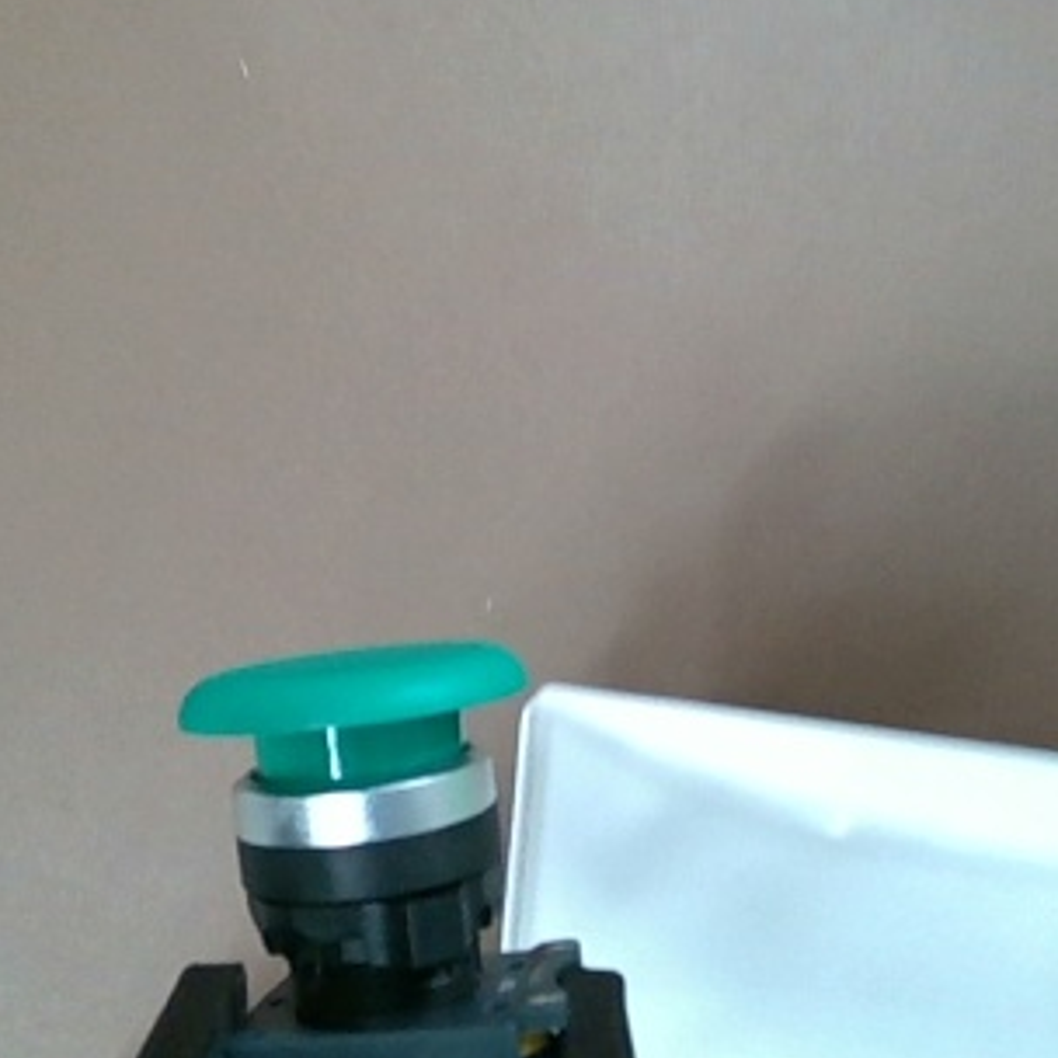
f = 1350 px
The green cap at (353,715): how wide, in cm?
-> 1.5cm
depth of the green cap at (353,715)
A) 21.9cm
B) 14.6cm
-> B) 14.6cm
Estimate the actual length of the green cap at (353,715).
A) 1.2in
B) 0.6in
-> A) 1.2in
